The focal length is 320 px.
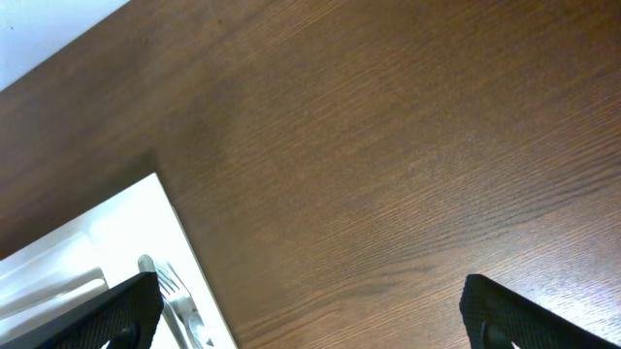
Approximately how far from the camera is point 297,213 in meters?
0.32

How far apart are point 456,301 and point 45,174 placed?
0.49m

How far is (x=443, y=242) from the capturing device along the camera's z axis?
0.30 meters

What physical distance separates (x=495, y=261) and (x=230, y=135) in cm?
28.9

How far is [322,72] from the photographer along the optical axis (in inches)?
12.83

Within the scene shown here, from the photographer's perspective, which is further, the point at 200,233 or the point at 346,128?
the point at 200,233

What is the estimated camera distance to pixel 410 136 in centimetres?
30.7

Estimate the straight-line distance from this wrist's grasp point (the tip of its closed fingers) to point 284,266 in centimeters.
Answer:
23.8

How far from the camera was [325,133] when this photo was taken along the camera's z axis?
1.058ft

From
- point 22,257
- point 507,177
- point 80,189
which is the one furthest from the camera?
point 80,189

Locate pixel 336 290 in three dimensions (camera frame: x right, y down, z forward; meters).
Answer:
(0.028, 0.117, 0.313)

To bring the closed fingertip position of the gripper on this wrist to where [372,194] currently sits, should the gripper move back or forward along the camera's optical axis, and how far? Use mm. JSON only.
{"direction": "forward", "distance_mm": 216}

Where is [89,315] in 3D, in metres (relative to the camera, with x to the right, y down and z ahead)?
(-0.047, 0.031, 0.067)

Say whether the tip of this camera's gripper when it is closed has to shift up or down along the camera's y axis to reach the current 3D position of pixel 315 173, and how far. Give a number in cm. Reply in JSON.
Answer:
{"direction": "up", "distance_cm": 3.5}

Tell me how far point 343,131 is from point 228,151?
0.413 ft

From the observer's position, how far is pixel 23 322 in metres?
0.38

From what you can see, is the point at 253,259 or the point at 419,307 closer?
the point at 419,307

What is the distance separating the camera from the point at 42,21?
344 millimetres

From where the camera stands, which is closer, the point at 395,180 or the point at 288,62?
the point at 395,180

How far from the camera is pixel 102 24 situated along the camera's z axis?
1.242ft

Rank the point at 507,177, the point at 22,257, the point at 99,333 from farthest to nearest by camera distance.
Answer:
1. the point at 22,257
2. the point at 507,177
3. the point at 99,333

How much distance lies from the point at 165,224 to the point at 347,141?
0.635ft

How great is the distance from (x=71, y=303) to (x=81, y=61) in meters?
0.29

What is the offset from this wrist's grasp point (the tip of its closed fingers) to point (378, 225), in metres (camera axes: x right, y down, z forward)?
(0.070, 0.016, 0.214)

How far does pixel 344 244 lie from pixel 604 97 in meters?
0.27

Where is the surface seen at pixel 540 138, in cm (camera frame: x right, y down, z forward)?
(21.4, -3.2, 28.5)

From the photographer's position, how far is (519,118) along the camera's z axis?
0.950 feet
